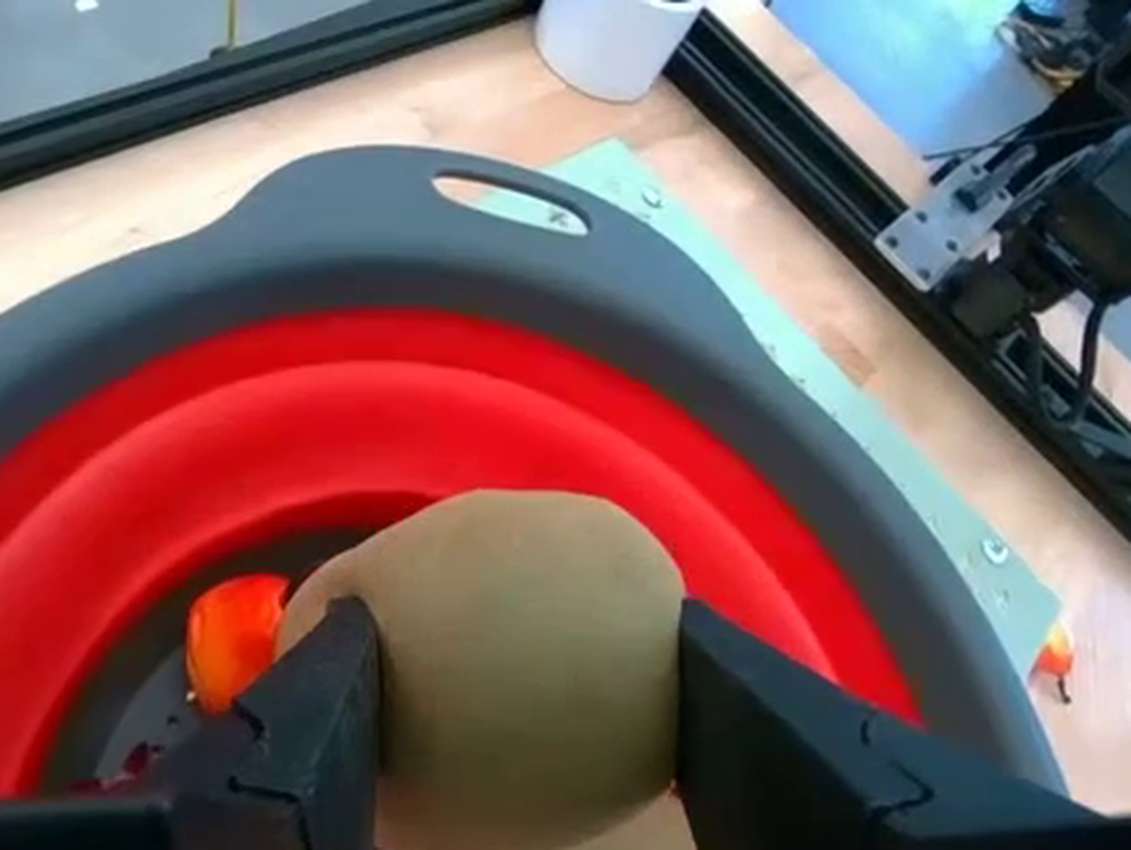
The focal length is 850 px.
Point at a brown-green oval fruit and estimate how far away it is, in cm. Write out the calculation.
Location: (519, 582)
Opposite edges: (427, 508), (592, 835)
Apparent size = √((592 − 427)² + (835 − 508)²) = 366 px
Actual size ≈ 4.2 cm
Depth = focal length × actual size / apparent size = 850 × 4.2 / 366 = 9.8 cm
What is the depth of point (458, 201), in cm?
16.1
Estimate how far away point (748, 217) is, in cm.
58.4
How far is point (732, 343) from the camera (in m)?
0.167
